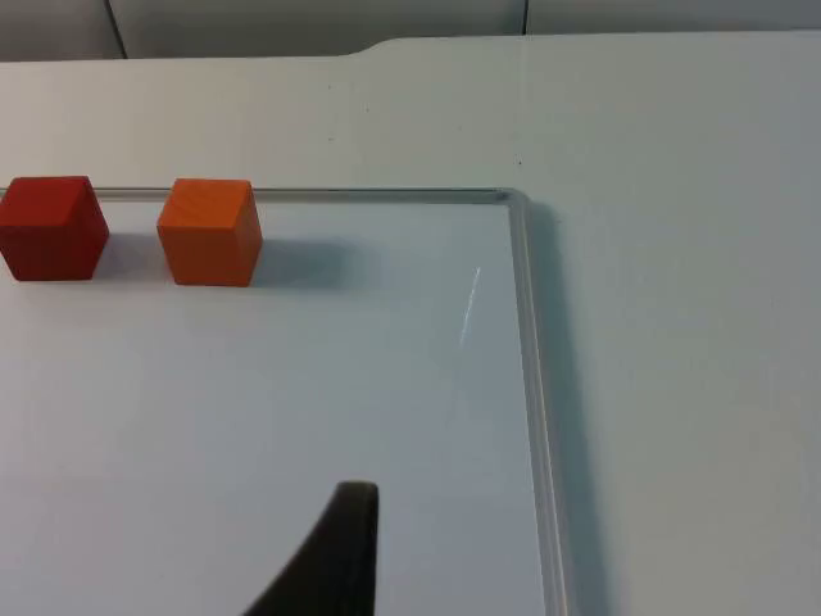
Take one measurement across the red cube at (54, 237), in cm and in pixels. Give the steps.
Real size ≈ 6.6 cm
Endpoints: (54, 177), (54, 279)
Size in the image = 279 - 177 = 102 px
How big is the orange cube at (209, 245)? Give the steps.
Real size ≈ 6.8 cm
Endpoints: (209, 180), (209, 285)
Size in the image = 285 - 180 = 105 px
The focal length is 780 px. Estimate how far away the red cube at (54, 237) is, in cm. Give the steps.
Distance from the camera = focal length · real size / size in the image = 780 · 6.6 / 102 = 50.5 cm
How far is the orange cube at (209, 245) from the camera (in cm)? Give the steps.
Distance from the camera = focal length · real size / size in the image = 780 · 6.8 / 105 = 50.5 cm
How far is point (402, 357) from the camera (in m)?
0.473
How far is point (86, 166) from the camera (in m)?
0.617
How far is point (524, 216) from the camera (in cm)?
55.6
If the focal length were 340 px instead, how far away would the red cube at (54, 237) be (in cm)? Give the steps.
Distance from the camera = focal length · real size / size in the image = 340 · 6.6 / 102 = 22.0 cm
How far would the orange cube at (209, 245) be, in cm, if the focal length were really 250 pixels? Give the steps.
Distance from the camera = focal length · real size / size in the image = 250 · 6.8 / 105 = 16.2 cm
